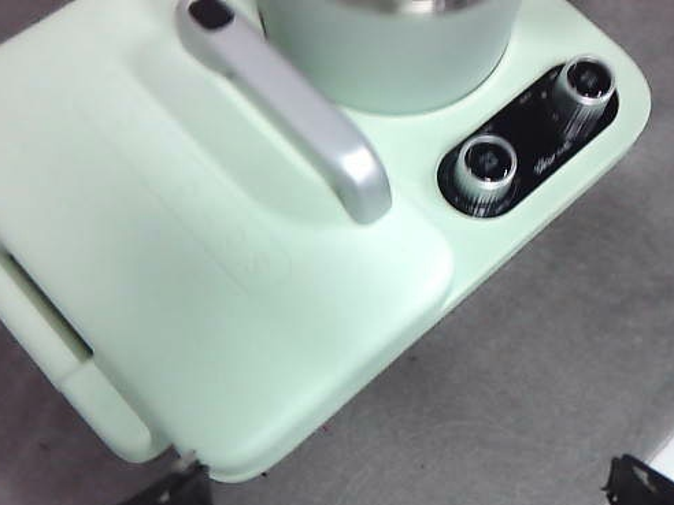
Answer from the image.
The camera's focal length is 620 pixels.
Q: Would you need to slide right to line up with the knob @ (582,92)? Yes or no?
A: Yes
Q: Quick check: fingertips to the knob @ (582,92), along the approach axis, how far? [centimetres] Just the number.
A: 28.4
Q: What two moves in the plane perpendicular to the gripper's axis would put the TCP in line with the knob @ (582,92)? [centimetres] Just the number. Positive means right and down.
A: (9.9, -7.3)
